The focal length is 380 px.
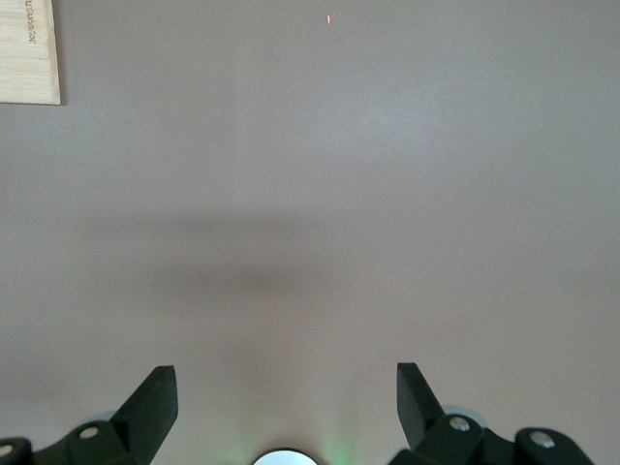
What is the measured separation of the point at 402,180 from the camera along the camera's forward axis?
1.940ft

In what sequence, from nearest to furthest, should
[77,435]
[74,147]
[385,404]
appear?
1. [77,435]
2. [74,147]
3. [385,404]

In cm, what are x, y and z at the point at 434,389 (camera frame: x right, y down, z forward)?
(21.5, 27.5, 65.8)

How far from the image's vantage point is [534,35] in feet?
1.79

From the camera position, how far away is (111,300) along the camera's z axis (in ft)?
2.12

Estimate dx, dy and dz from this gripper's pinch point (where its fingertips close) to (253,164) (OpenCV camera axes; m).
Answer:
(-0.083, -0.170, 0.431)

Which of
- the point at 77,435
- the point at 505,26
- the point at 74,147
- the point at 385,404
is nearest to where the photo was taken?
the point at 77,435

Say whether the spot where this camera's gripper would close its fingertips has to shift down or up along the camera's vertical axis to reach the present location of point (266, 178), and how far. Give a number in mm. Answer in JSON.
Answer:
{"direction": "up", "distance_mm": 148}

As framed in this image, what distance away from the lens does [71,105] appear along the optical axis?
0.59 meters

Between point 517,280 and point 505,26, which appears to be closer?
point 505,26

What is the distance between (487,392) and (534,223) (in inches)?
12.05

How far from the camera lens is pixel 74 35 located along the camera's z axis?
56.7 centimetres

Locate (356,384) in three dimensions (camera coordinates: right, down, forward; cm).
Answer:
(7.7, 26.5, 66.0)

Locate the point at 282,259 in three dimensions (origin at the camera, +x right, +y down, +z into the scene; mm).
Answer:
(-50, 42, 622)

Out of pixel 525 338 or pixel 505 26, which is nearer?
pixel 505 26

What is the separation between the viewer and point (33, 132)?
0.59 metres

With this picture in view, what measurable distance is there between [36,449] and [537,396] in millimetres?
930

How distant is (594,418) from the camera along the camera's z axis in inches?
25.84

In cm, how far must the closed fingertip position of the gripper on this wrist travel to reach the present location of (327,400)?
55.9

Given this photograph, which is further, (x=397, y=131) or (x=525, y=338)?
(x=525, y=338)

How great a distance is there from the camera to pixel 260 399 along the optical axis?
673mm

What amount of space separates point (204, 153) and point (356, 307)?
35.4 cm

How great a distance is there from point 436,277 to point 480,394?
0.767 feet

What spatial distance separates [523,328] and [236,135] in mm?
573

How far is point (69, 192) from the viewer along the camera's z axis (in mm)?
612

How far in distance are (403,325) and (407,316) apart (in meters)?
0.02

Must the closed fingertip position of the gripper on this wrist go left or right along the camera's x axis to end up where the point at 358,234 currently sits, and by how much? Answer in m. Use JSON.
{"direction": "right", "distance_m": 0.086}
